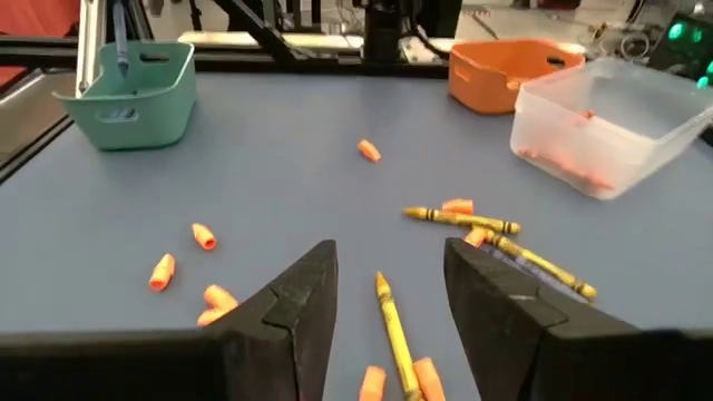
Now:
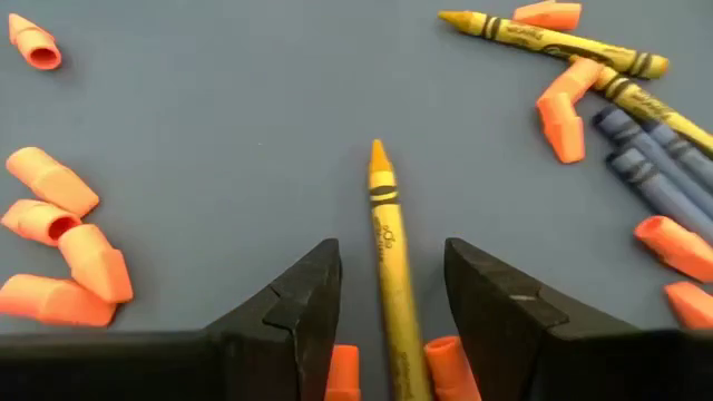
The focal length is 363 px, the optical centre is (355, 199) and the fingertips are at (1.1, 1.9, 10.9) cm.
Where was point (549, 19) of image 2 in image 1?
[459, 208]
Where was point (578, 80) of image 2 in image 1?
[476, 237]
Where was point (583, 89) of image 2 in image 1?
[480, 241]
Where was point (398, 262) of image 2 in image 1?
[397, 330]
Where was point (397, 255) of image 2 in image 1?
[396, 326]
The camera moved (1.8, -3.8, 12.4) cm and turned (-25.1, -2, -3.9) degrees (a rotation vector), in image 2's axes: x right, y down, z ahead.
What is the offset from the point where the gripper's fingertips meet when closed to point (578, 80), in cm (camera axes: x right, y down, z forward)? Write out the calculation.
In image 1: (476, 237)
Lens distortion: small
Without the rotation = (476, 237) rotated by (25.1, 2, 3.9) degrees = (499, 82)
Shift in x = 499 - 578 = -79 px
Pixels from centre = 499 - 355 = 144 px
Depth = (focal length · move right - pixels from centre · move ahead) / shift = (363 · 1.8 - 144 · 12.4) / (-79) = (653.4 - 1785.6) / (-79) = -1132.2 / (-79) = 14.3 cm
Right of the camera ≈ 8.9 cm
Down from the camera ≈ -4.8 cm
Offset = (right, down, depth) - fingertips = (8.9, -4.8, 14.3) - (1.1, 1.9, 10.9) = (7.8, -6.7, 3.4) cm
Between the fingers? no
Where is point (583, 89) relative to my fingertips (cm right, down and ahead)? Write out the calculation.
In image 1: (480, 241)
Lens distortion: small
Without the rotation = (480, 241) rotated by (25.1, 2, 3.9) degrees = (502, 87)
Shift in x = 502 - 583 = -81 px
Pixels from centre = 502 - 355 = 147 px
Depth = (focal length · move right - pixels from centre · move ahead) / shift = (363 · 1.8 - 147 · 12.4) / (-81) = (653.4 - 1822.8) / (-81) = -1169.4 / (-81) = 14.4 cm
Right of the camera = (x - centre x) · depth / focal length = (583 - 355) · 14.4 / 363 = 9.0 cm
Down from the camera = (y - centre y) · depth / focal length = (89 - 199) · 14.4 / 363 = -4.4 cm
Offset = (right, down, depth) - fingertips = (9.0, -4.4, 14.4) - (1.1, 1.9, 10.9) = (7.9, -6.3, 3.5) cm
Between the fingers? no
